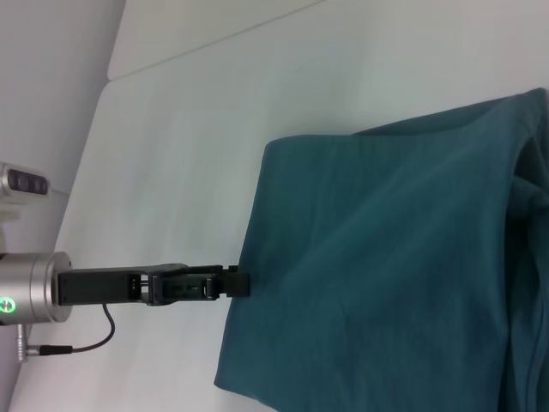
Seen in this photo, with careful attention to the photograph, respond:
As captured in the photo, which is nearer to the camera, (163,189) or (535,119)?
(535,119)

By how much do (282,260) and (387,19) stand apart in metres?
0.225

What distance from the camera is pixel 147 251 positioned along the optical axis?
2.136 ft

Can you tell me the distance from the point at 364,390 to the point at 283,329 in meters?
0.093

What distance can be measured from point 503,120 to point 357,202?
11.7 cm

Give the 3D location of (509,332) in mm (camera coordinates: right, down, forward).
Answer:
(131, 71, 299)

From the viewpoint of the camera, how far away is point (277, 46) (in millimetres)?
560

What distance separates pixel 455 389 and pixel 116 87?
76.7 cm

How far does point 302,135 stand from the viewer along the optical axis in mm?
483

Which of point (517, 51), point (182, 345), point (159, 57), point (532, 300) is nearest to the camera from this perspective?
point (532, 300)

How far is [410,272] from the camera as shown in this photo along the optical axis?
1.143 ft

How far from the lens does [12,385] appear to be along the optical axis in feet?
2.824

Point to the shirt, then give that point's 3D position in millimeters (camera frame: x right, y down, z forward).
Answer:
(386, 275), at (74, 46, 361)

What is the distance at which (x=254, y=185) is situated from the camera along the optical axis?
51.9 centimetres

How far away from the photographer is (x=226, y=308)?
499 mm

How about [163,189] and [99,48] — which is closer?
[163,189]

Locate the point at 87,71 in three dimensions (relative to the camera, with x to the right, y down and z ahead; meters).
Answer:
(-0.355, -0.253, 0.967)

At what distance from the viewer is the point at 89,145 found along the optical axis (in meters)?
0.916
